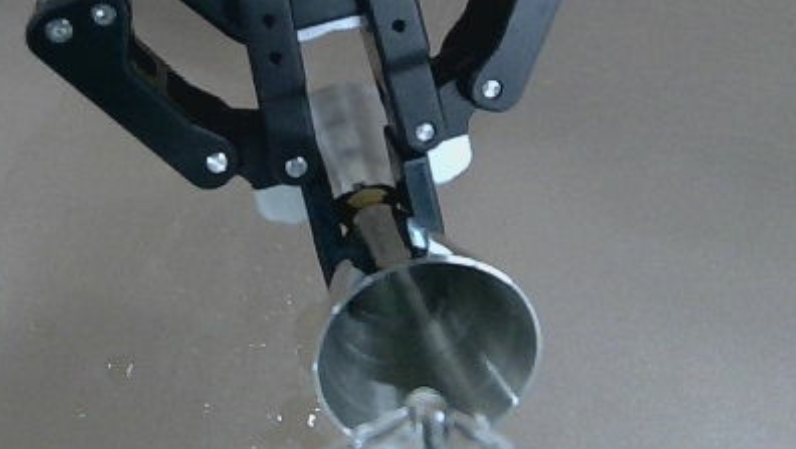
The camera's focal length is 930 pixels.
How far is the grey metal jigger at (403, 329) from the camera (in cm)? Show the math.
Actual size ≈ 4.6 cm
Edges: (332, 303), (530, 377)
Apparent size = √((530 - 332)² + (377 - 303)²) = 211 px
Distance = focal length · actual size / apparent size = 930 · 4.6 / 211 = 20.3 cm
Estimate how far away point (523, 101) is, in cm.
39.0
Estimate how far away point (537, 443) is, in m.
0.39
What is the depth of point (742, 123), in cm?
39.7
